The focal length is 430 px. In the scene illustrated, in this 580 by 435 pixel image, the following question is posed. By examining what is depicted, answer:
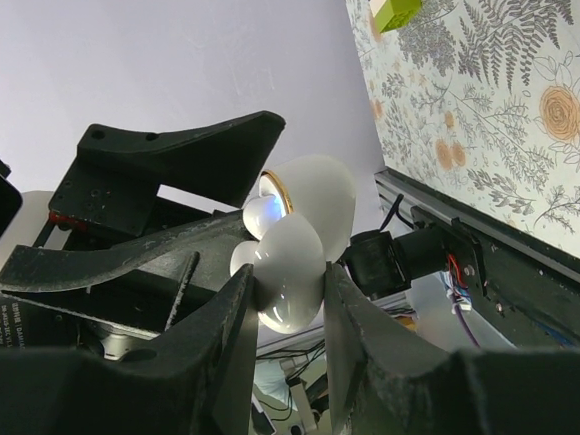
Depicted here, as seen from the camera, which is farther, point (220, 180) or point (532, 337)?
point (532, 337)

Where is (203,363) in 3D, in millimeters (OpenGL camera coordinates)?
(-13, -22, -66)

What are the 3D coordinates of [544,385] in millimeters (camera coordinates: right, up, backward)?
(19, -12, -32)

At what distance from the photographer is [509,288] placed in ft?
1.481

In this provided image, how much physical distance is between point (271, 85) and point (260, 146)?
0.623 m

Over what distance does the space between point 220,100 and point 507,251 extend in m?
0.571

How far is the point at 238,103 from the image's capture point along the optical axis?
32.03 inches

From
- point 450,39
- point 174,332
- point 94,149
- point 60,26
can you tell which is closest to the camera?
point 174,332

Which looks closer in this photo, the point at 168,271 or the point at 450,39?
the point at 168,271

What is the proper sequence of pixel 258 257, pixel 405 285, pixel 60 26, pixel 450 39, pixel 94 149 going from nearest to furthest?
pixel 258 257, pixel 94 149, pixel 450 39, pixel 405 285, pixel 60 26

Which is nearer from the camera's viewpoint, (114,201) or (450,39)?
(114,201)

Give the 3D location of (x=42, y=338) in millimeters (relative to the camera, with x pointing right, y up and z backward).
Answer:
(-148, -72, -259)

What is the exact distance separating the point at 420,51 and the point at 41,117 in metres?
0.666

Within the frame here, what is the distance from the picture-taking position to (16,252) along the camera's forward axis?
0.639ft

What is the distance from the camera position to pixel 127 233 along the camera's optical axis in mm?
234

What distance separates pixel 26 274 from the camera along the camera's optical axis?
18.9cm

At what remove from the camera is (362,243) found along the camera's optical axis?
56.0cm

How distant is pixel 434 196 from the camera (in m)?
0.593

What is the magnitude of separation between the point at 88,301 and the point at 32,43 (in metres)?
0.733

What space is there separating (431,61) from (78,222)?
39.6 centimetres

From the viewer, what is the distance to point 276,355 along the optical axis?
95.8 centimetres

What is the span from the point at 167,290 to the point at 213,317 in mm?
121

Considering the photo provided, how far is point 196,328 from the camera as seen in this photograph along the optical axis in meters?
0.087
